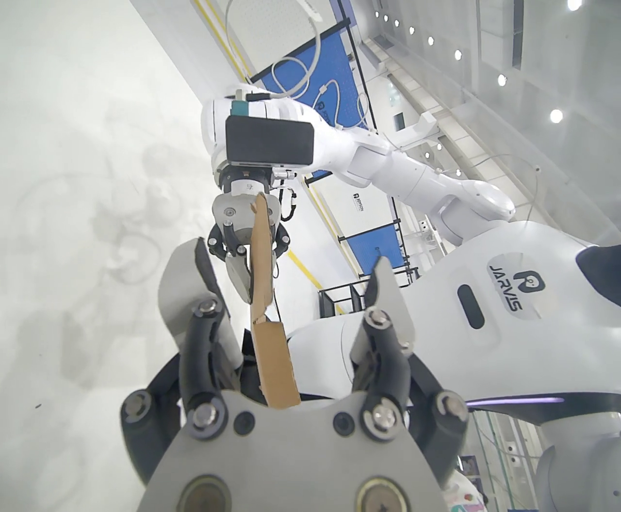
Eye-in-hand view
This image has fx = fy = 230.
Would you say the spot at pixel <442, 38> sits under 2 metres away from the camera? True or false? False.
depth from camera for the spot at pixel <372, 80>
[metres] 5.13 metres.
Estimate the distance from the camera to the spot at pixel <539, 228>. [metres] 0.34 metres.
Depth difference? the spot at pixel <520, 114> vs. the spot at pixel <306, 35>. [metres] 1.29 metres.
